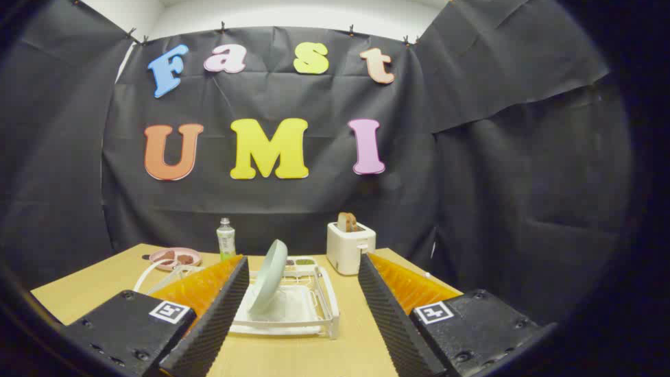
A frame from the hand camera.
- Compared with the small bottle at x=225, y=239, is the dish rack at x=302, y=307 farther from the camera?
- No
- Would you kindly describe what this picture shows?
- A two-fingered gripper reaches over a wooden table holding a dish rack with a plate, a bottle and a toaster, in front of a dark curtain decorated with colourful letters.
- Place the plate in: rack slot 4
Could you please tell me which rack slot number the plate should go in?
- Slot 4
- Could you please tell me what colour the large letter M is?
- Yellow
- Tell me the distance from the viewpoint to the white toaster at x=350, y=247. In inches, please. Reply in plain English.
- It's 26.4 inches away.
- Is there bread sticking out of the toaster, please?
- Yes, there is bread sticking out of the top of the toaster.
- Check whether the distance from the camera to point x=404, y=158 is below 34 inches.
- No
